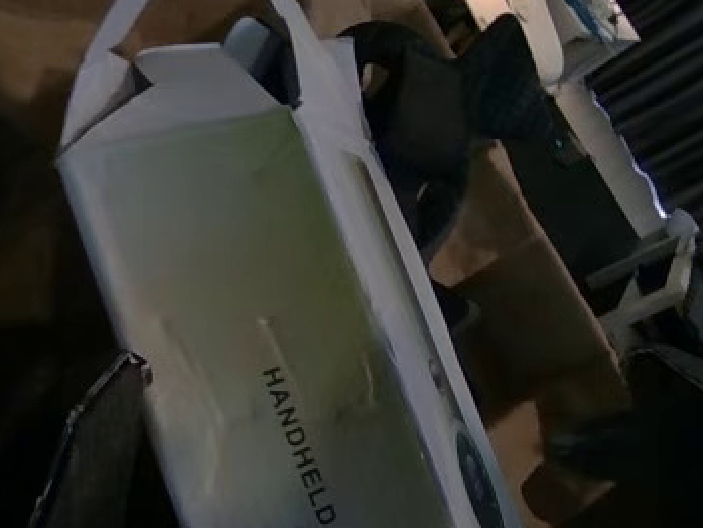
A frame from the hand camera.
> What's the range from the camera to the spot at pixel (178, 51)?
5.9 inches.
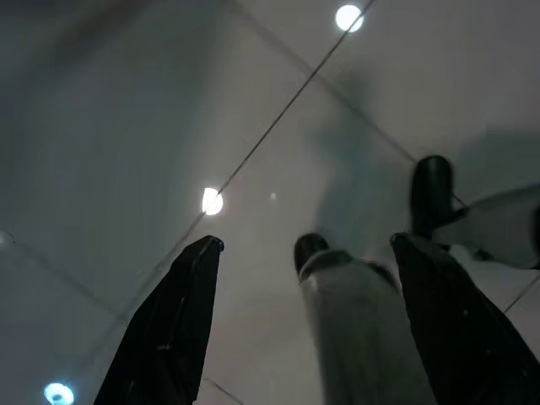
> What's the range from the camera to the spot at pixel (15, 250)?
23.6 inches.
